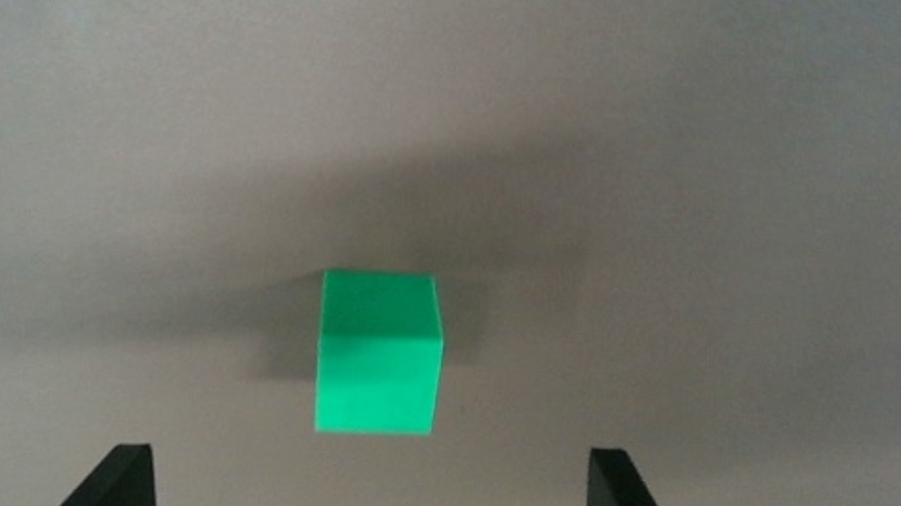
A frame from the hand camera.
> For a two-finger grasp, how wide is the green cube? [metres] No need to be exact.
0.03 meters.
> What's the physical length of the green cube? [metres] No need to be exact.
0.04 meters.
